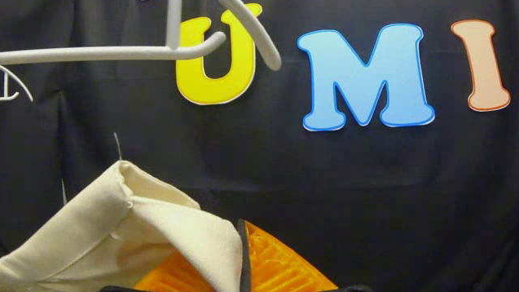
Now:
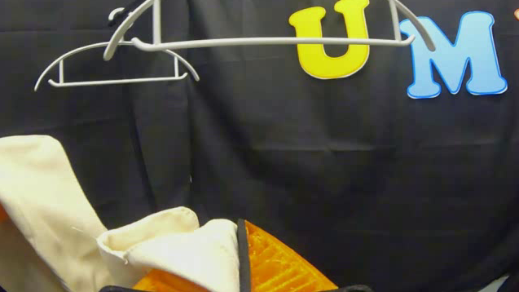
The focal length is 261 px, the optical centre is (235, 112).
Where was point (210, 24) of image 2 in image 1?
[89, 35]
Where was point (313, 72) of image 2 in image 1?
[189, 95]
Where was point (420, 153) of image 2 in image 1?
[319, 196]
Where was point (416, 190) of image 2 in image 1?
[317, 238]
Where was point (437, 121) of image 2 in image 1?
[341, 159]
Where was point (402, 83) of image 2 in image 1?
[297, 112]
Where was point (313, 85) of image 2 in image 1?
[192, 111]
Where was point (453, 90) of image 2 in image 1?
[362, 120]
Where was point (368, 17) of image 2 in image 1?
[262, 29]
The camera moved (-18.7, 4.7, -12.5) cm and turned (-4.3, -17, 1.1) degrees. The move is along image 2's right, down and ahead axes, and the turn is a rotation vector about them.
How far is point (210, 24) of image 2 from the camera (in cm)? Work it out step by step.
In image 1: (89, 35)
Lens distortion: too large to triangulate
Depth ≈ 110.2 cm
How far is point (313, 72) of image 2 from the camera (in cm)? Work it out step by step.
In image 1: (189, 95)
Lens distortion: too large to triangulate
Depth ≈ 86.8 cm
